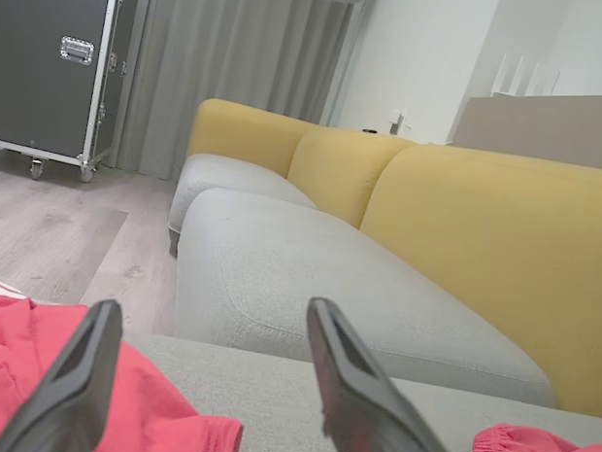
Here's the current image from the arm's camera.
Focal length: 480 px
Give the depth of point [553, 41] relative to the camera. 6.6 ft.
Looking at this photo, is point [601, 28] or point [555, 340] farther from where the picture was taken? Point [601, 28].
How far off is point [36, 53] from whoever took this picture? 7.2 ft.
Of point [44, 34] and point [444, 275], which is a longer way from the camera? Point [44, 34].
Q: distance between point [537, 421] and point [555, 340]? 1.4 ft.
Find the real distance, not the image one, between point [553, 41] and point [444, 275]. 4.1 ft.
Can you estimate how far point [601, 28] is from point [36, 53]? 7.6 ft.
